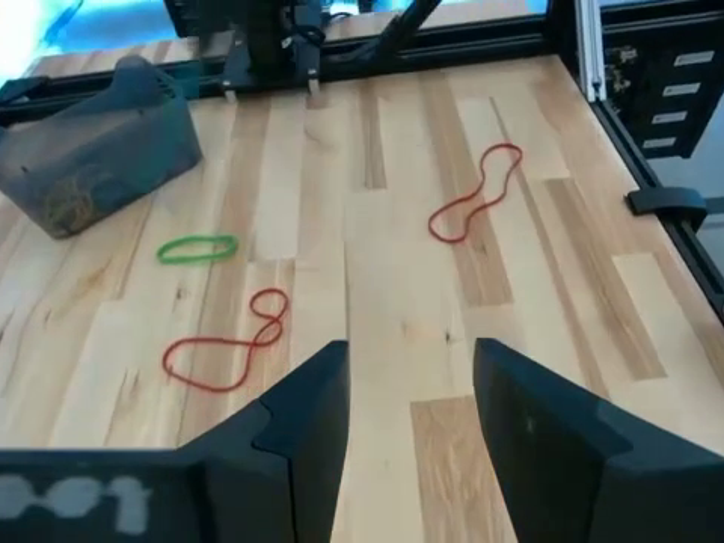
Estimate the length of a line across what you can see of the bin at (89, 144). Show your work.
True span ≈ 18.4 cm
Opposite edges: (0, 188), (187, 107)
Apparent span = √((187 - 0)² + (188 - 107)²) = 204 px
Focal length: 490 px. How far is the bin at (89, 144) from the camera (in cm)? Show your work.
Depth = focal length · true span / apparent span = 490 · 18.4 / 204 = 44.2 cm
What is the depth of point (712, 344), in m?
0.346
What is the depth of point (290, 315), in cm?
40.0
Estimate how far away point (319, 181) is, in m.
0.505
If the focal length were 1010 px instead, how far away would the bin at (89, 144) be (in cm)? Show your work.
Depth = focal length · true span / apparent span = 1010 · 18.4 / 204 = 91.1 cm
